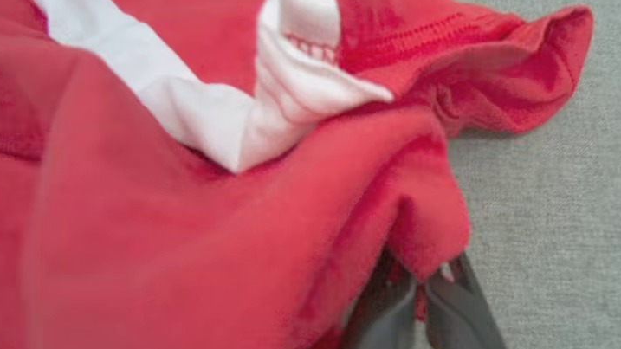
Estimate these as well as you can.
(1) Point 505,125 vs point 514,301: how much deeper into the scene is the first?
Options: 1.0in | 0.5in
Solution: 1.0in
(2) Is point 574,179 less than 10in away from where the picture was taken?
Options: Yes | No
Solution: Yes
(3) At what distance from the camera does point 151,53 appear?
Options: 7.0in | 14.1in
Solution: 7.0in
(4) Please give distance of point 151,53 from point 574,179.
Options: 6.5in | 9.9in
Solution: 6.5in
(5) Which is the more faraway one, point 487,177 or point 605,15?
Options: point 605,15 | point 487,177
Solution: point 605,15
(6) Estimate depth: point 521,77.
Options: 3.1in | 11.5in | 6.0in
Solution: 6.0in
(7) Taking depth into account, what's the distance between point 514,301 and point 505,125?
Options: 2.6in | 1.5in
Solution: 2.6in
